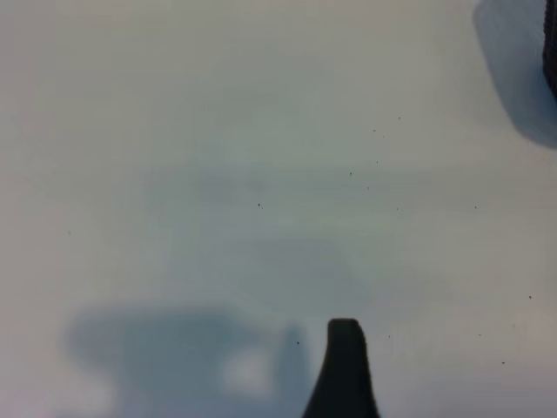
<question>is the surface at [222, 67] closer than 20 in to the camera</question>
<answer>Yep.</answer>
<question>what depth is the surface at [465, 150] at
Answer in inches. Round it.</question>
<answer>About 12 in.</answer>
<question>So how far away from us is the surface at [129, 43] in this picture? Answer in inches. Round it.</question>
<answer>About 14 in.</answer>
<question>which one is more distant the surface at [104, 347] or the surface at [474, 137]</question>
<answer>The surface at [474, 137].</answer>
